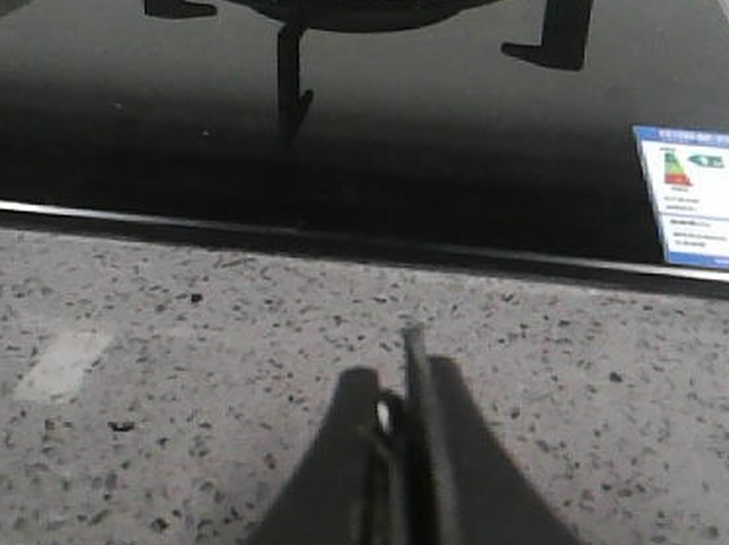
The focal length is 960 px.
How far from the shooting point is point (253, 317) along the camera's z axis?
21.2cm

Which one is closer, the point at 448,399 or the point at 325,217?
the point at 448,399

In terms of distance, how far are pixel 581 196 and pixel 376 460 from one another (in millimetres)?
167

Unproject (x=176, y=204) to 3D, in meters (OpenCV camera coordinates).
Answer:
(-0.046, -0.017, 0.235)

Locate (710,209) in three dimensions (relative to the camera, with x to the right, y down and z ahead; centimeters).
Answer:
(8.7, -1.6, 24.2)

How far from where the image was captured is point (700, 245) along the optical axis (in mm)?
229

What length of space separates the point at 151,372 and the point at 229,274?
3.5 centimetres

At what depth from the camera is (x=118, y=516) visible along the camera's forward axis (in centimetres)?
17.0

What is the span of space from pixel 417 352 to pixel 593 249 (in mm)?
95

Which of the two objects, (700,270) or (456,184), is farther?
(456,184)

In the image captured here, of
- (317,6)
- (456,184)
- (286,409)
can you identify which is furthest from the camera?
(317,6)

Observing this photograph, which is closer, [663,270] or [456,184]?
[663,270]

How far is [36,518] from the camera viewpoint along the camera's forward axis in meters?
0.17

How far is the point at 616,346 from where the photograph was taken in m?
0.21

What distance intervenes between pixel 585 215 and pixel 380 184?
52 millimetres

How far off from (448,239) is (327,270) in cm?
3.0

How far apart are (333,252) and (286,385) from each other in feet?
0.14

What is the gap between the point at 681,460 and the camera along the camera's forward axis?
0.608 feet

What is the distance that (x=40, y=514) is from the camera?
0.556 ft

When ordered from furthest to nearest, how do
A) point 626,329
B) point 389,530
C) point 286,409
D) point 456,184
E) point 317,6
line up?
point 317,6 > point 456,184 > point 626,329 > point 286,409 > point 389,530

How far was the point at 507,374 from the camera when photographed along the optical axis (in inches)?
7.92

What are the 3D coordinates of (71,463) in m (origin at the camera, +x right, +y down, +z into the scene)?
(-0.052, 0.034, 0.178)

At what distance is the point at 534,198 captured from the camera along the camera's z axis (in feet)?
0.80
